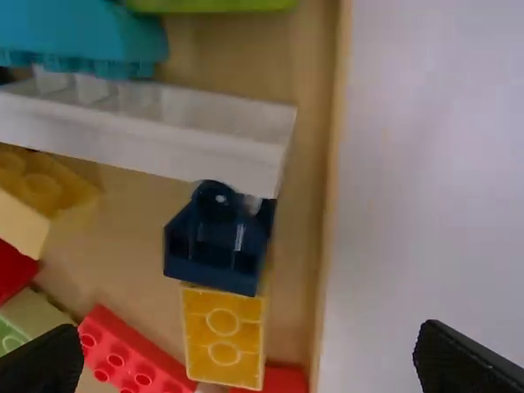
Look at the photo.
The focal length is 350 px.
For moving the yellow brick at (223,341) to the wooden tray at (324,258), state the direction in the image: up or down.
Up.
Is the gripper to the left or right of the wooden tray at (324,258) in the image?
Left.
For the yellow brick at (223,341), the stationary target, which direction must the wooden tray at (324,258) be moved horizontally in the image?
Left.
